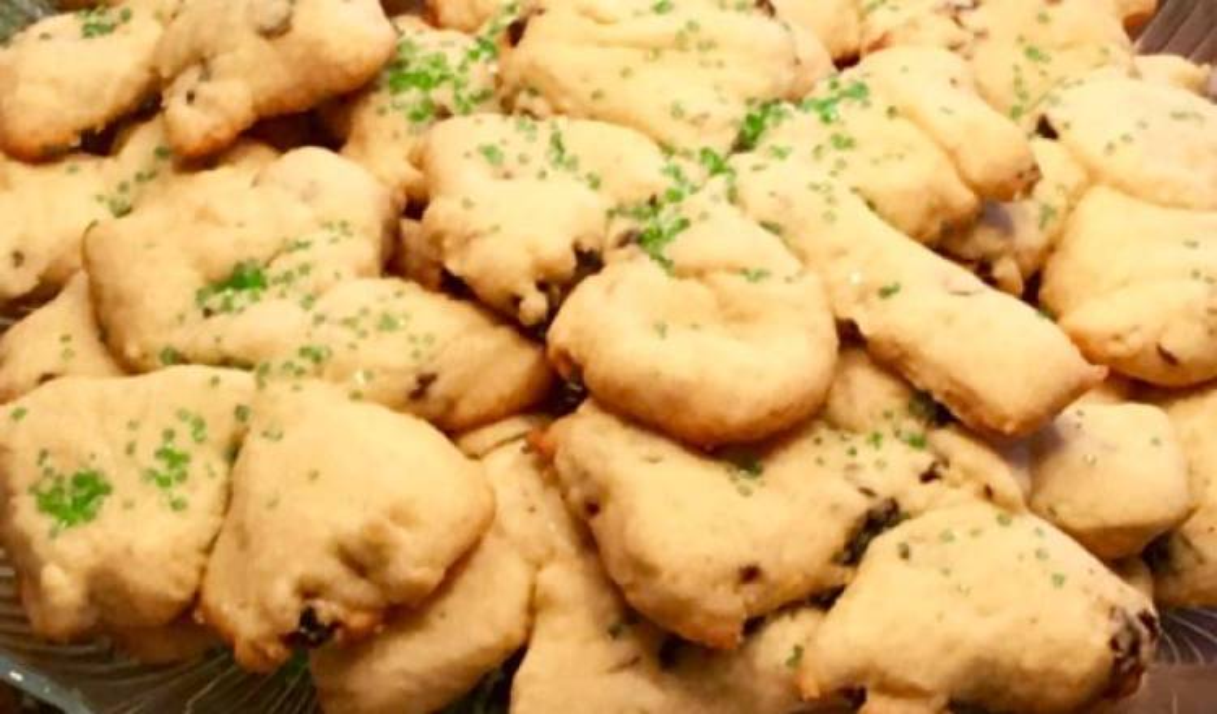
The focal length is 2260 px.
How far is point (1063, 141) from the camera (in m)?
0.407
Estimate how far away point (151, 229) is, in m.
0.390
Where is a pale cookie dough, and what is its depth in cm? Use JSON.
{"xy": [726, 515], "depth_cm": 34.6}
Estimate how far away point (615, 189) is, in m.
0.380
